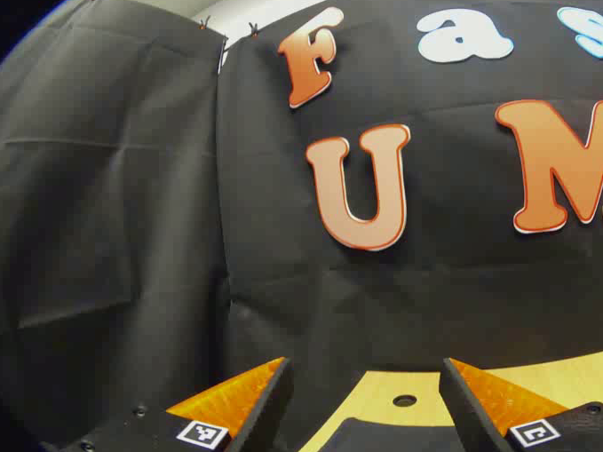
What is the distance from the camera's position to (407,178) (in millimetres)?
519

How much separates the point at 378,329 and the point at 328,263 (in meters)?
0.235

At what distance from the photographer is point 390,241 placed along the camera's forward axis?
22.70 inches

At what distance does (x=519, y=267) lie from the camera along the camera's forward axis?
0.471 meters

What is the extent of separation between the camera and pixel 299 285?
74.2cm

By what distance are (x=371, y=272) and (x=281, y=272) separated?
0.795 ft

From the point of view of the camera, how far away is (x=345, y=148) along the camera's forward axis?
0.571 meters

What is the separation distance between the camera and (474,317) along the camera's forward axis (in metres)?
0.541

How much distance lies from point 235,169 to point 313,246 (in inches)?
12.21

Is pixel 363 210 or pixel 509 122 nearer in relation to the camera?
pixel 509 122

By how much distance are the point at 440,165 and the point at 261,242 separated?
18.95 inches

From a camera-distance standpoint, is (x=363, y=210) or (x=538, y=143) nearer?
(x=538, y=143)

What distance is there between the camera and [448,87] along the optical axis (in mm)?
441

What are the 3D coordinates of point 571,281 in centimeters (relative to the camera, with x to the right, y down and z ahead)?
(60.4, 14.1, 41.5)

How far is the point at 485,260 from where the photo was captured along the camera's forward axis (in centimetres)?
50.3

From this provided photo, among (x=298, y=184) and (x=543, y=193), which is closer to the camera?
(x=543, y=193)

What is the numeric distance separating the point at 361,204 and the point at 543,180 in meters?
0.385

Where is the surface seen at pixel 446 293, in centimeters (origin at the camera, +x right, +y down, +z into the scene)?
(32.1, 17.3, 56.0)

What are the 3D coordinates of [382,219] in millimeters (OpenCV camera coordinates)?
(167, -16, 572)

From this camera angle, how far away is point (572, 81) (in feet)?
0.953
